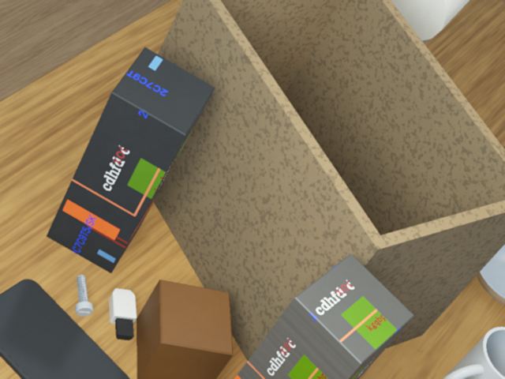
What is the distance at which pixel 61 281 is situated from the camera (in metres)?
1.073

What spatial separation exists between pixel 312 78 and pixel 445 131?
18.7cm

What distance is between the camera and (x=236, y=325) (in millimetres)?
1102

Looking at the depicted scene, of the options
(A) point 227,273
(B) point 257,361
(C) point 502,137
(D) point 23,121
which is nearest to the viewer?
(B) point 257,361

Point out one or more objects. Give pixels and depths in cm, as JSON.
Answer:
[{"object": "bolt", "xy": [84, 302], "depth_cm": 104.9}, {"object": "box", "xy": [129, 158], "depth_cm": 100.1}]

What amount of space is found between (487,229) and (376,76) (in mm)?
214

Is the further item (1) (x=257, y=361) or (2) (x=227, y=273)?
(2) (x=227, y=273)

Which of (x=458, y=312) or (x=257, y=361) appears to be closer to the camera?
(x=257, y=361)

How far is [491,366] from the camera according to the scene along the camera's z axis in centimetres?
110.8

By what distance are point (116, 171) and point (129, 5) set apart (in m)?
1.744

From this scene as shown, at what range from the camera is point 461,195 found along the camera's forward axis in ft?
3.651

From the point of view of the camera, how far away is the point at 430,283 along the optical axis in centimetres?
107.5

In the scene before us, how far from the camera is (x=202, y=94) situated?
1.002 metres

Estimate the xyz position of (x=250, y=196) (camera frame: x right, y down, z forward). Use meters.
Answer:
(-0.002, 0.006, 1.049)

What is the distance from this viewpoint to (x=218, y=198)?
1087mm

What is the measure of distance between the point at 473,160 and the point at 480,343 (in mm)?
174

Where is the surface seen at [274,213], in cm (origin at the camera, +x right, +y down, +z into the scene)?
(1.9, 2.0, 102.7)

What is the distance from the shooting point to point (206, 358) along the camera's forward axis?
101.7cm
